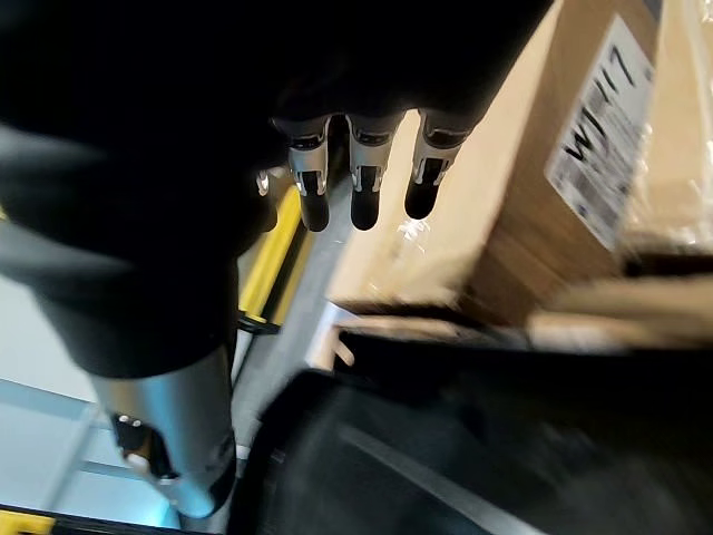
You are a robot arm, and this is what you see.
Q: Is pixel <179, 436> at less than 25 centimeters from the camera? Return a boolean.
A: True
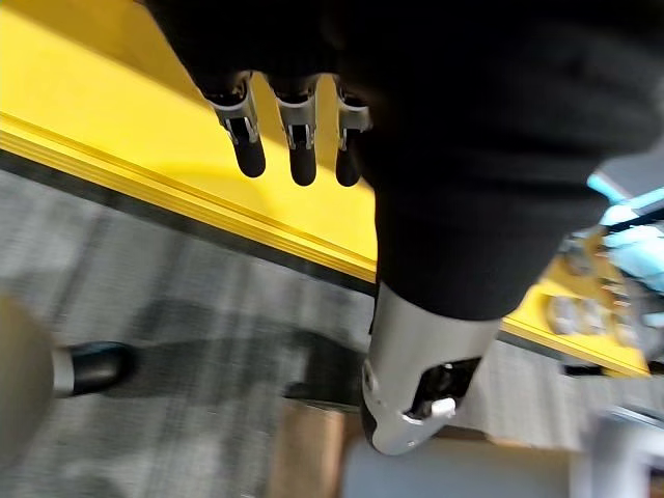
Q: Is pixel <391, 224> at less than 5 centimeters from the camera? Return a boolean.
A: False
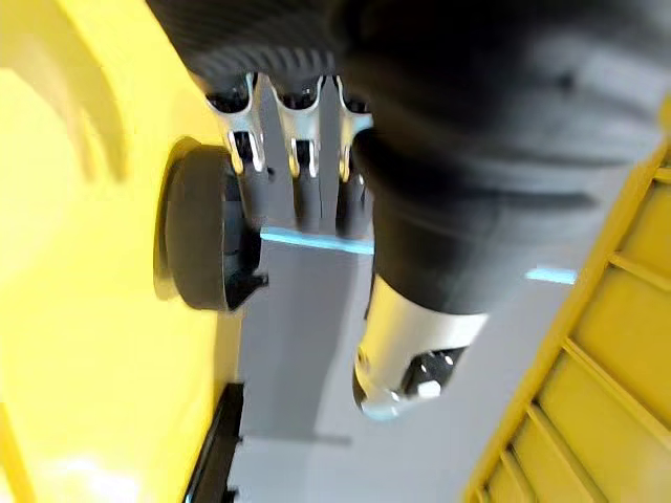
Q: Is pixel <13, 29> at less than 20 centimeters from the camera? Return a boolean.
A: True
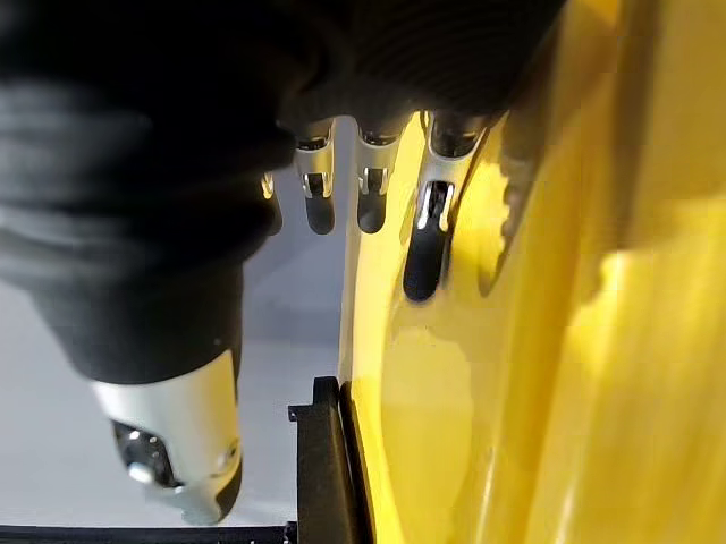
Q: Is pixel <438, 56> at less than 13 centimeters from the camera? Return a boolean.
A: True
